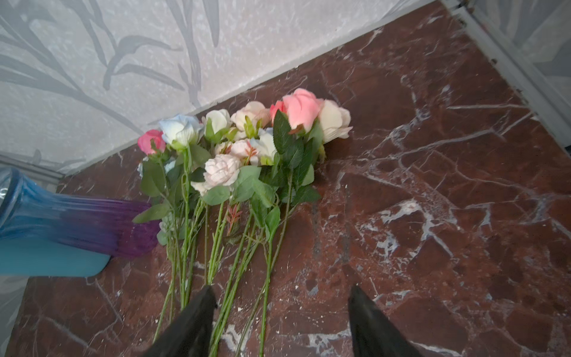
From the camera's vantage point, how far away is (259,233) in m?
0.342

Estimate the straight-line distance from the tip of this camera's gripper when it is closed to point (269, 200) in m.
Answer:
0.215

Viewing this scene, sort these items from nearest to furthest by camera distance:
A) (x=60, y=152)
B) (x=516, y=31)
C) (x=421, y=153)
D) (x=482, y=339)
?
1. (x=482, y=339)
2. (x=421, y=153)
3. (x=516, y=31)
4. (x=60, y=152)

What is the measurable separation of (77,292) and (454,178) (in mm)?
765

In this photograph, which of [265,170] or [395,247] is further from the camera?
[265,170]

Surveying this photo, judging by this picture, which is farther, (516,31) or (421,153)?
(516,31)

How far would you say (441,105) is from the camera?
0.998 feet

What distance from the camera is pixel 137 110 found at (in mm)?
529

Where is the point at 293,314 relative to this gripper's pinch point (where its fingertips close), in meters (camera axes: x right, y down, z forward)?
(0.022, 0.129, 0.190)

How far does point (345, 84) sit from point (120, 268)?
1.935 feet

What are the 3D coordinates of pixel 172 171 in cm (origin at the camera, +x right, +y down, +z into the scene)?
(-20.3, -1.6, 38.6)

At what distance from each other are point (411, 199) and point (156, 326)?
465 mm

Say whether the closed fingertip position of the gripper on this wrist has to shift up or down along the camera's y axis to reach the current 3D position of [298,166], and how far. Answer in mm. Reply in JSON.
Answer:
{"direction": "up", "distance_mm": 69}

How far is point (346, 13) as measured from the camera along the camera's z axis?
40.3cm

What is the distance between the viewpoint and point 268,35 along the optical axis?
418mm

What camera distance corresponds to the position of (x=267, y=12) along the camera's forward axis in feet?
1.260

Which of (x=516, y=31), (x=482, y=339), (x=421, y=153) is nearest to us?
(x=482, y=339)

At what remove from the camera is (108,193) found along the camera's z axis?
1.780 feet

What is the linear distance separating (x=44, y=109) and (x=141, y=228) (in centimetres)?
38.3

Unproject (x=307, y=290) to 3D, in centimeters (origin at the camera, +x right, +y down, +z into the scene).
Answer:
(4.3, 14.8, 28.7)

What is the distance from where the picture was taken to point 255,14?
1.260 ft

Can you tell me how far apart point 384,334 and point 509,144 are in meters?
0.341

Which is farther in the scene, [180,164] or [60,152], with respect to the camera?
[60,152]

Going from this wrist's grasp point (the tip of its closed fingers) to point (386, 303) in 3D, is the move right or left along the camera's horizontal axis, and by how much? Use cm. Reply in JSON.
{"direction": "right", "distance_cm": 13.7}

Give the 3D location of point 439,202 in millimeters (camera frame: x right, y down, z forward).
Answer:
(214, 28, 266)

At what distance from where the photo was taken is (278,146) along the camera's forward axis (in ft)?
0.936

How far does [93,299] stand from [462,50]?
83.1 cm
